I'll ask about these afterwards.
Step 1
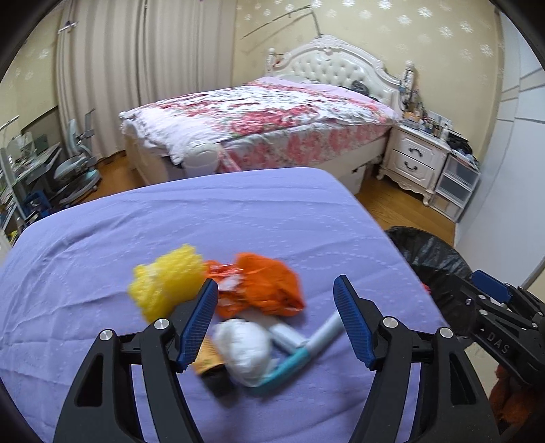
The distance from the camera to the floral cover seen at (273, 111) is 71.5cm.
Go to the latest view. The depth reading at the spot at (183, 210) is 26.9cm.
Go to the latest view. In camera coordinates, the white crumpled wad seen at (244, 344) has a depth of 11.7cm.
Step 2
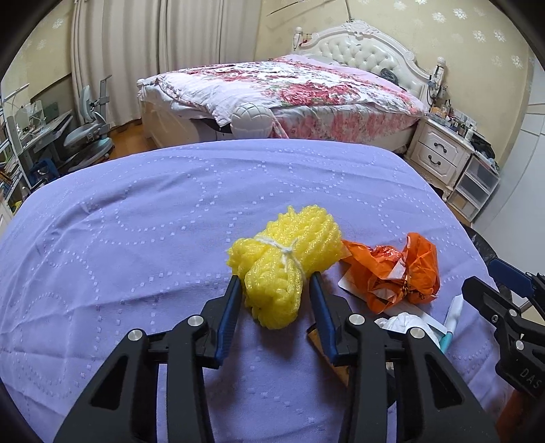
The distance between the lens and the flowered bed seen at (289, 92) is 50.9cm.
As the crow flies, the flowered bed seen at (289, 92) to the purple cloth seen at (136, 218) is 54.3cm.
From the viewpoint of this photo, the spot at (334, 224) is 12.3cm away.
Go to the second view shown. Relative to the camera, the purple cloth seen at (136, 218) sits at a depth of 16.6cm.
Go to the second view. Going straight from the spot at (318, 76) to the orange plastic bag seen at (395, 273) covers 142.4cm.
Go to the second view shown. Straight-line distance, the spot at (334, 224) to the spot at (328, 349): 7.5cm.
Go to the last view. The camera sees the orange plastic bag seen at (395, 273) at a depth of 10.4cm.
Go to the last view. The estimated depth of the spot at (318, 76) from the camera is 107.6cm.
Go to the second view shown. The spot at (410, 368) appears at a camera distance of 4.8cm.
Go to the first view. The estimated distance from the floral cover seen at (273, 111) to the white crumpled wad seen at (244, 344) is 79.3cm.
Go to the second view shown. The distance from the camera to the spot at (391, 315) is 12.1cm.
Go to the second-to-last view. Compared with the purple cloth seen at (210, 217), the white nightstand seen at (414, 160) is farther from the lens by 111.4cm.
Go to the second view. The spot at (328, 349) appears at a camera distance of 6.9cm.
